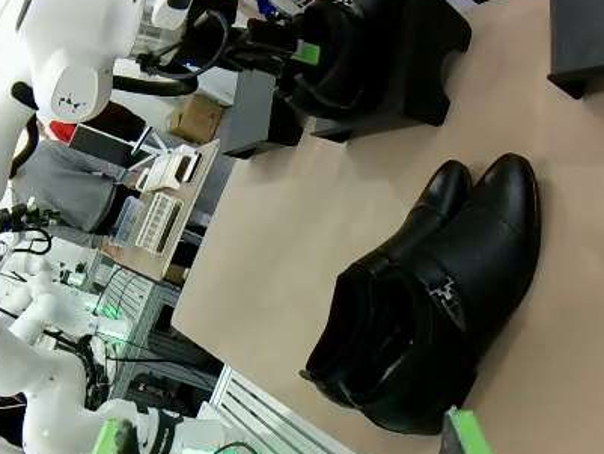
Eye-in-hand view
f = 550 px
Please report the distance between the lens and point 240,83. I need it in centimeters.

~115.1 cm

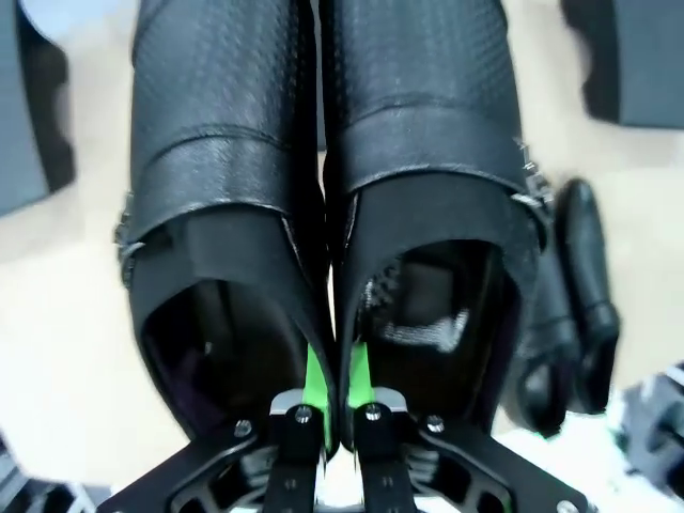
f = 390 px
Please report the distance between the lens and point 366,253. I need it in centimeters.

~9.9 cm

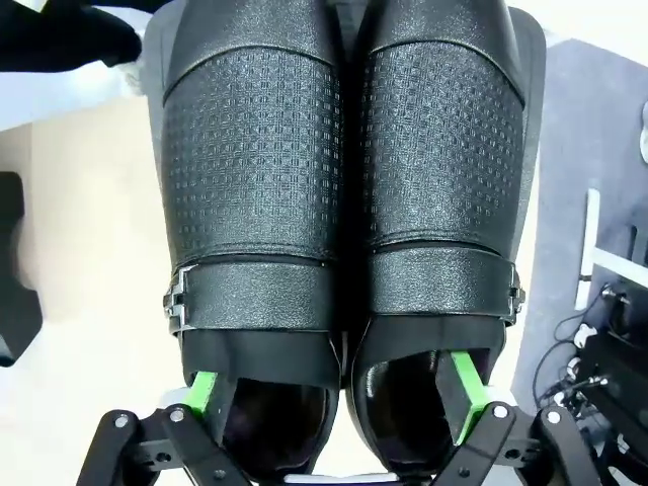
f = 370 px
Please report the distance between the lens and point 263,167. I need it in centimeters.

~10.8 cm

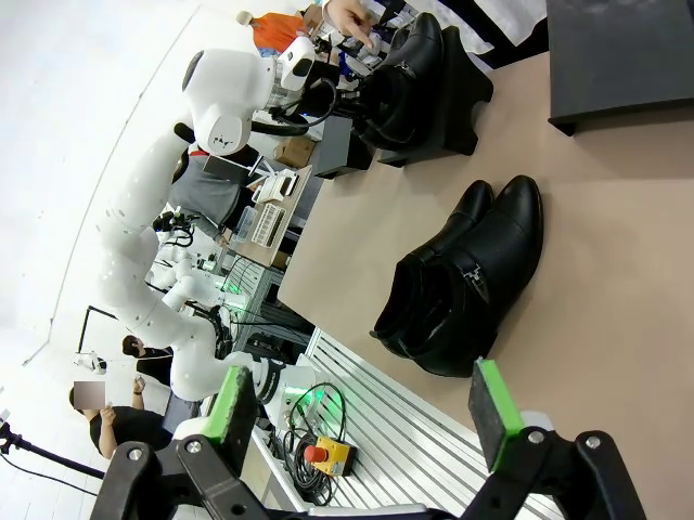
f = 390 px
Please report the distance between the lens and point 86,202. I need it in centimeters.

~391.1 cm

